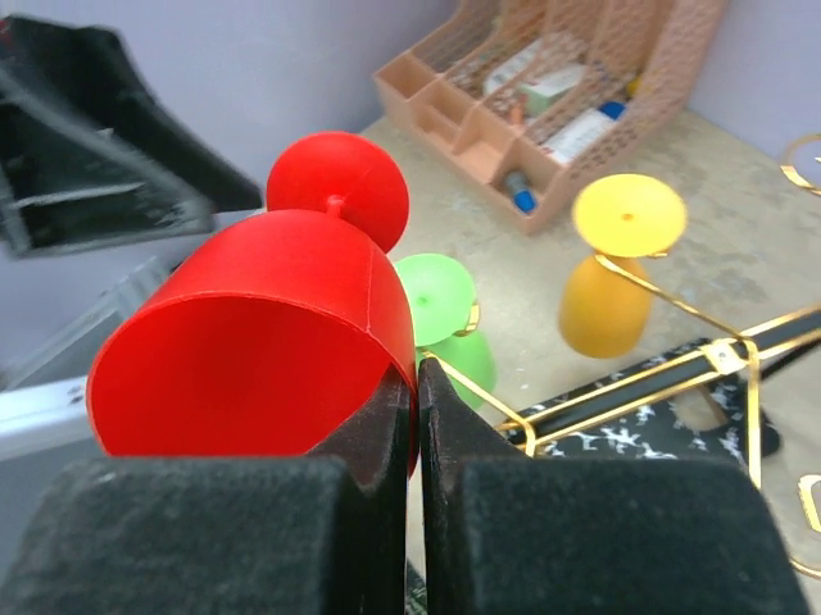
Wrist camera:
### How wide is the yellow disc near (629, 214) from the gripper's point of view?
7.7 centimetres

